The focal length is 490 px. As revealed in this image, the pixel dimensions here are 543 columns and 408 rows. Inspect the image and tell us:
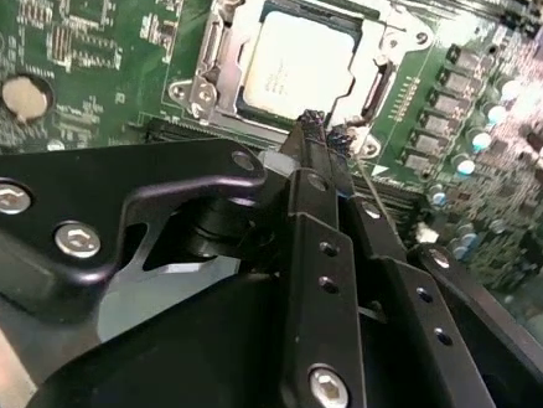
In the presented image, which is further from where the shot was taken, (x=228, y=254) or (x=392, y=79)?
(x=392, y=79)

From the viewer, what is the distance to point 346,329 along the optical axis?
74 mm

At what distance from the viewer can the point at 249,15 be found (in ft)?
0.643

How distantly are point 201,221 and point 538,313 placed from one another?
19.6 cm

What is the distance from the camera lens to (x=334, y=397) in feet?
0.206

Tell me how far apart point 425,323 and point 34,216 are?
0.065 m

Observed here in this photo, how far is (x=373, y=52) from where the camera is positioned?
0.203m

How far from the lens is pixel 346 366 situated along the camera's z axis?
68 millimetres

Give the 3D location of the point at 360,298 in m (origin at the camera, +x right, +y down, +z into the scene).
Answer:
(0.019, 0.020, 0.104)

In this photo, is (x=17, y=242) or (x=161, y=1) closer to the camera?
(x=17, y=242)

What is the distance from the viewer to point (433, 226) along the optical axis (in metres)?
0.238

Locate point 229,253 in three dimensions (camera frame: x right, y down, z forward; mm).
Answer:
(-9, 11, 112)

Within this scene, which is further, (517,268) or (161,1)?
(517,268)

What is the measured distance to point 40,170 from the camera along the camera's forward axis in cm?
8.0

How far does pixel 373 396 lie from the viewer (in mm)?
75

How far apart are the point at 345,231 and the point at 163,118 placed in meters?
0.140

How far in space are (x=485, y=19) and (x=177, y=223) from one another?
6.48 inches
